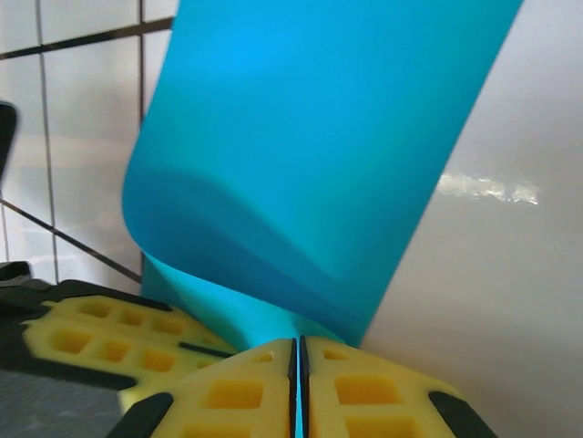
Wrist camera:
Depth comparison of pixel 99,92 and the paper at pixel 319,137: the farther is pixel 99,92.
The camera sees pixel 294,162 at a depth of ninety-six millimetres.
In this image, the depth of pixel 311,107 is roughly ninety-one millimetres.
